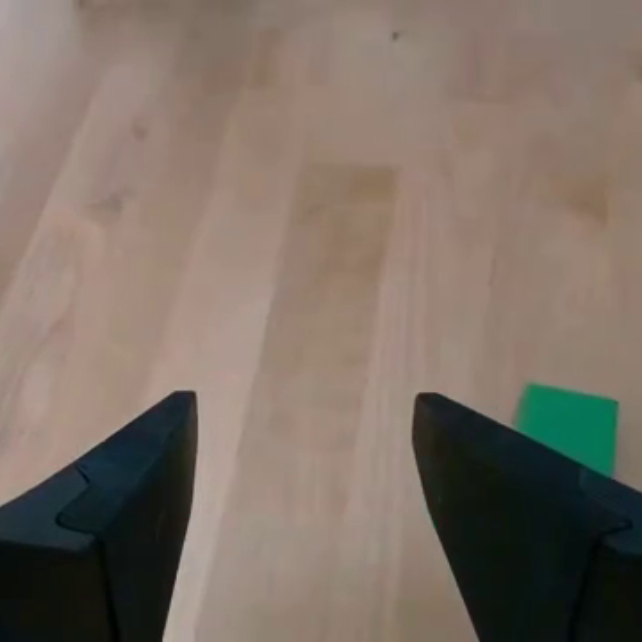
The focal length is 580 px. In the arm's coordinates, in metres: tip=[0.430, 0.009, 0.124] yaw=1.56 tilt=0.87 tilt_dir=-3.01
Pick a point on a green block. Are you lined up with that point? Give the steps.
Green block: pixel (567, 428)
Going straight down, the gripper lands at: (337, 536)
Gap right in the picture ~ 0.083 m
Gap up in the picture ~ 0.029 m
Picture right, in the arm's axes = (cos(yaw), sin(yaw)) = (cos(1.56), sin(1.56)) = (0.011, 1.000)
Picture up, in the arm's axes = (-sin(yaw), cos(yaw)) = (-1.000, 0.011)
Move = gap right * picture right + gap up * picture up = 0.083 * (0.011, 1.000) + 0.029 * (-1.000, 0.011) = (-0.028, 0.083) m
Target = tip + move = (0.430, 0.009) + (-0.028, 0.083) = (0.402, 0.092) m
Length of the move = sqrt((-0.028)**2 + 0.083**2) = 0.088 m
Lined up (within 0.02 m)? 0.088 >= 0.02, so no
